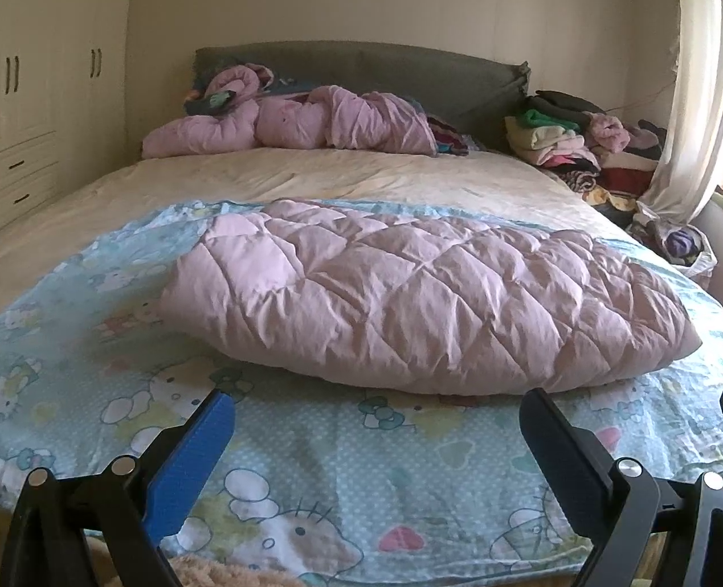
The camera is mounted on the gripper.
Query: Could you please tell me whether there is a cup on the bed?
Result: No, there isn't.
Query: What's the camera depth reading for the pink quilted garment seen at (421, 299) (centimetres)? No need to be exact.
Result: 27 centimeters
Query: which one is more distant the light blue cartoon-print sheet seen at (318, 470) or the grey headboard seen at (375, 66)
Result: the grey headboard
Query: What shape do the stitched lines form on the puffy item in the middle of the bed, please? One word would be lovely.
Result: Diamonds
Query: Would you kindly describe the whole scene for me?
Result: This is a bedroom with a large bed that has a grey headboard, and a puffy pink bundle lies on a light blue sheet in the foreground. More pink bedding is heaped near the headboard, and a pile of folded fabrics sits to the right beside a pale curtain. White cupboards stand on the left, and two dark gripper fingers reach in from the bottom of the view.
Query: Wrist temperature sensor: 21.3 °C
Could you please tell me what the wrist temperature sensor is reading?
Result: The wrist temperature sensor is reading 21.3 °C.
